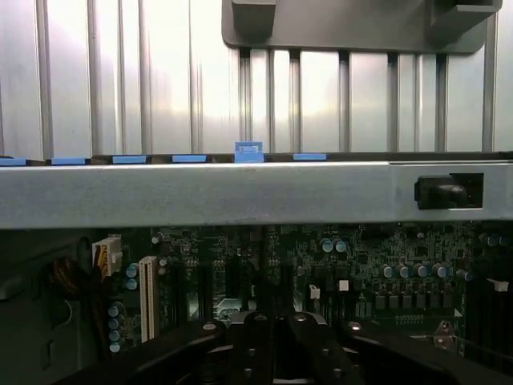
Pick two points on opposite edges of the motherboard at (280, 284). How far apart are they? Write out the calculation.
True size ≈ 28.1 cm
Edge pixels: (109, 292), (478, 275)
Size in the image = √((478 - 109)² + (292 - 275)²) = 369 px
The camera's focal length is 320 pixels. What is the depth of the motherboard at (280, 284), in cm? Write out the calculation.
Distance = focal length × true size / size in the image = 320 × 28.1 / 369 = 24.4 cm
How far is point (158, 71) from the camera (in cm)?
24.9
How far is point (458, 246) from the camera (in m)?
0.240
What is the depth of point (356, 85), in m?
0.253
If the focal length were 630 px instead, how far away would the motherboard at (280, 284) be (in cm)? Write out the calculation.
Distance = focal length × true size / size in the image = 630 × 28.1 / 369 = 48.0 cm
